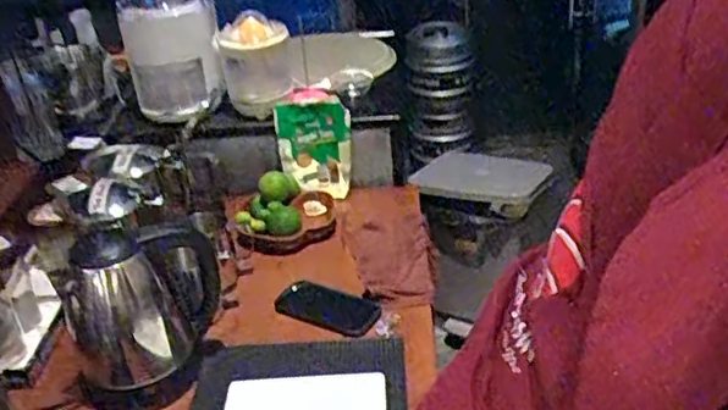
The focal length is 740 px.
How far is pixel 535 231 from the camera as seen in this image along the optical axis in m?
2.013

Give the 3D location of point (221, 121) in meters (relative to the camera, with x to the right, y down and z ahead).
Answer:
(-0.276, -0.162, 1.430)

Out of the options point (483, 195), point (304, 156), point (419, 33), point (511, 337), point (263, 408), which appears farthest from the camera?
point (419, 33)

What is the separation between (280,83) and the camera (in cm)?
152.3

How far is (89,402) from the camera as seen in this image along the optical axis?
1.053 meters

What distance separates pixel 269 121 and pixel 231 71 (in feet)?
0.416

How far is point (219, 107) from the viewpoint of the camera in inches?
55.20

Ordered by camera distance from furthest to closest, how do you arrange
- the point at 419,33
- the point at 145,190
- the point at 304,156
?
the point at 419,33 > the point at 304,156 > the point at 145,190

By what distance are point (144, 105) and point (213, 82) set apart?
0.170 metres

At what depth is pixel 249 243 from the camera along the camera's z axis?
132.6 cm

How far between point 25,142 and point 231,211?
1.265ft

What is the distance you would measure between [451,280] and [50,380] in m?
1.017

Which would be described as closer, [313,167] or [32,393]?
[32,393]

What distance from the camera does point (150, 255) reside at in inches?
39.01

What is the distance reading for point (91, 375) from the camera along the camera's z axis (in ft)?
3.423

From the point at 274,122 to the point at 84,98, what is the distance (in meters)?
0.413

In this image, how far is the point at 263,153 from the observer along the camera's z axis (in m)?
1.472

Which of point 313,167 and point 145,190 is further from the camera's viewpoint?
point 313,167

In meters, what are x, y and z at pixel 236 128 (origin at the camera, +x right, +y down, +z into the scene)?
(-0.255, -0.152, 1.472)

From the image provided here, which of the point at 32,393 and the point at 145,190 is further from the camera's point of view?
the point at 145,190

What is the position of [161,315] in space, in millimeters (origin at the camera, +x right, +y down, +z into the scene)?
(-286, 156, 1042)

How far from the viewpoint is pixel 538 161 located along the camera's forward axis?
2.089 metres

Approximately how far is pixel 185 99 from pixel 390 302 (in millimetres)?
674
